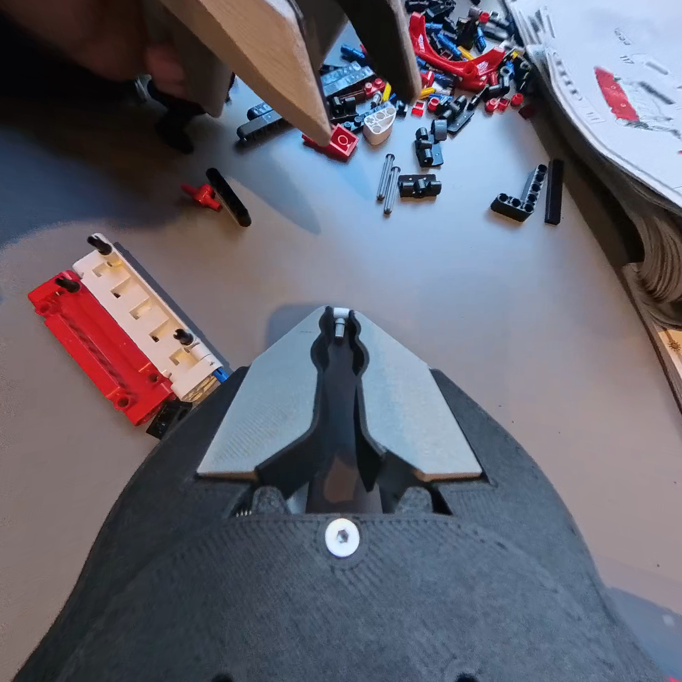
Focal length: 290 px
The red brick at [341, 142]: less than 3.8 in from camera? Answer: No.
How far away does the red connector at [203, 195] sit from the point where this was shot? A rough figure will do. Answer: Around 6 in.
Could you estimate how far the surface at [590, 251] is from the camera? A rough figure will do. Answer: Around 7 in.
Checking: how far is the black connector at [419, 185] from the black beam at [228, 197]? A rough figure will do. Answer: Around 4 in.
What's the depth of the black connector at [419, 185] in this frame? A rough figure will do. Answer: Around 7 in.
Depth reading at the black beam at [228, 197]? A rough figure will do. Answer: Around 6 in.
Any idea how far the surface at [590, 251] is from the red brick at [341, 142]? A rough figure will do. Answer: Around 7 in.
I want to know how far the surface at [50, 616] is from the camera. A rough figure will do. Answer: Around 5 in.
